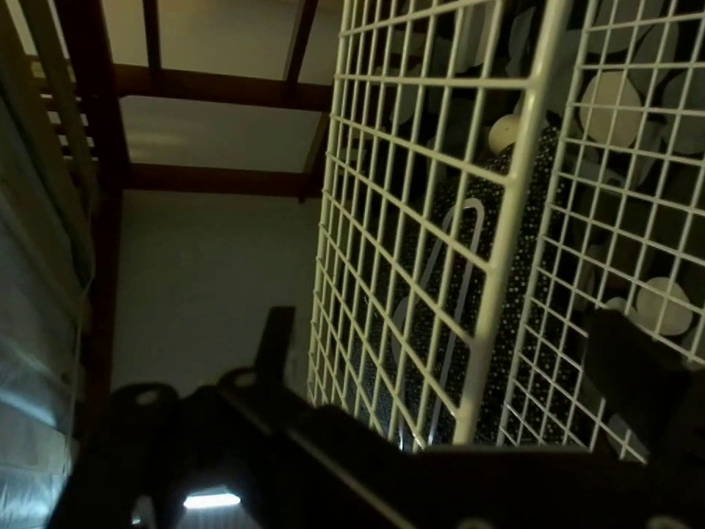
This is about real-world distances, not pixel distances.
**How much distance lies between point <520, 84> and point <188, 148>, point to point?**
152.8 cm.

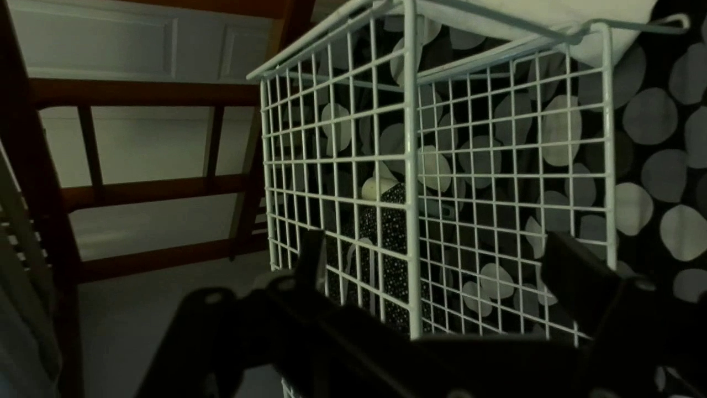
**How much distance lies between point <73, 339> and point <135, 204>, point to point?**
46.8 cm.

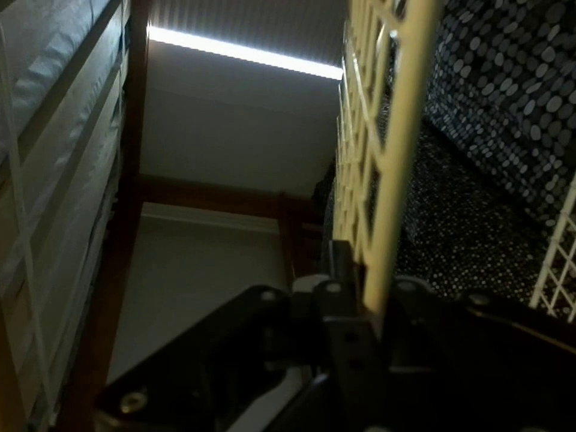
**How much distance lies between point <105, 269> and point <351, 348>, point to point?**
118.7 cm.

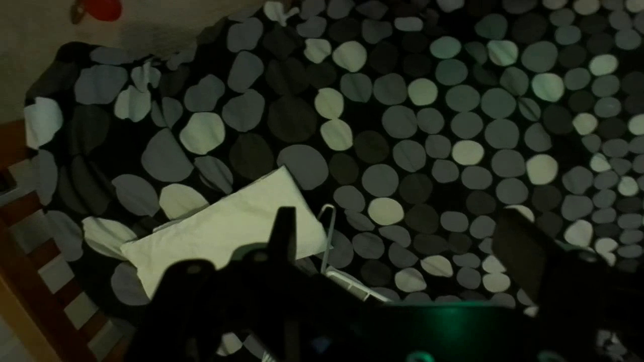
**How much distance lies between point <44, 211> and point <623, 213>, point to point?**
101.8 cm.

